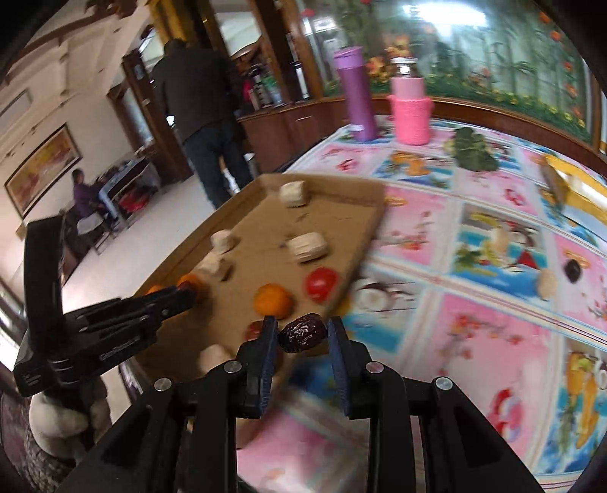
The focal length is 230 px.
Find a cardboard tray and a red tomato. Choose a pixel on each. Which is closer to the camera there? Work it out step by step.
Cardboard tray: pixel (344, 209), depth ≈ 28.9 cm
Red tomato: pixel (319, 283), depth ≈ 18.9 cm
Comparison: 18.9 < 28.9
Closer to the camera: red tomato
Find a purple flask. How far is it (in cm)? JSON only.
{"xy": [361, 93], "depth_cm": 38.1}
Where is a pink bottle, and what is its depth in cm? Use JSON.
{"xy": [412, 108], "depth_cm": 33.5}
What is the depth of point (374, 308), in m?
0.189
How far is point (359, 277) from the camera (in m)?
0.215
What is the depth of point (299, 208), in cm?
31.8
